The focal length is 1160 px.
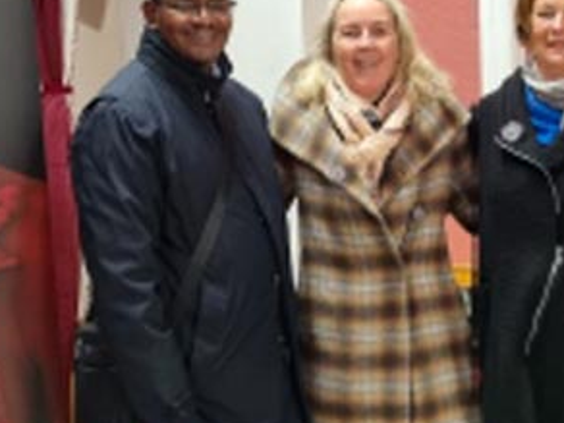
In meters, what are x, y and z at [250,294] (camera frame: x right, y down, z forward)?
(-0.05, 0.15, 2.19)

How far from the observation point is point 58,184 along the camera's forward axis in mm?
2853

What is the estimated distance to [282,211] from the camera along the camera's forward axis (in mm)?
2276

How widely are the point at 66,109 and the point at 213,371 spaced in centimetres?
109

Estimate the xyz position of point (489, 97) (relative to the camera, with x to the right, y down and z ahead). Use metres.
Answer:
(0.44, -0.24, 2.40)

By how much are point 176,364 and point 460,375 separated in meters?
0.60

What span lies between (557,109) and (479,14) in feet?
5.42

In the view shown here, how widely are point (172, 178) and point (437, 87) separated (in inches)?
23.6

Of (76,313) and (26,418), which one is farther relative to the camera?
(76,313)

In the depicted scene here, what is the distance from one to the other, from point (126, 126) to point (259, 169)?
281 millimetres

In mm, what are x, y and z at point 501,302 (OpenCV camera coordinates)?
(444, 185, 2327)

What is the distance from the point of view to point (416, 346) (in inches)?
90.9

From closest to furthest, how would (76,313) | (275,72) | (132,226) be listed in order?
(132,226) < (76,313) < (275,72)

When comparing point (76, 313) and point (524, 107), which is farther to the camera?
point (76, 313)

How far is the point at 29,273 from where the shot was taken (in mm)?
2239

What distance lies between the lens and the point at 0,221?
2187 mm

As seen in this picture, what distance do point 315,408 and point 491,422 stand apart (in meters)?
0.36

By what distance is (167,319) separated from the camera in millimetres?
2149

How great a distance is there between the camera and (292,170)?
7.78ft

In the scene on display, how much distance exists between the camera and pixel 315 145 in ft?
7.49

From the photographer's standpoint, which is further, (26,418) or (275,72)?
(275,72)

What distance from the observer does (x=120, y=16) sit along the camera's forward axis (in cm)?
399

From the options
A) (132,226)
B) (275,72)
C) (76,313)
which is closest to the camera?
(132,226)
